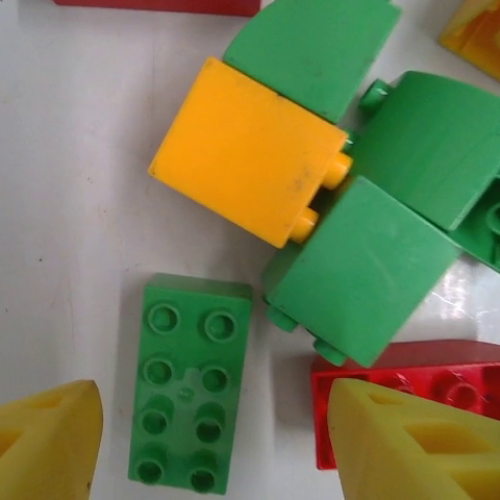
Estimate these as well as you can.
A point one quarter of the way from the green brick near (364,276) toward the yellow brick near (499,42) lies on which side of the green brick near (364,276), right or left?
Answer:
right
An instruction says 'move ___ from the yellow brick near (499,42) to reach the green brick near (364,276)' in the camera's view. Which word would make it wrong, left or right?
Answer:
right
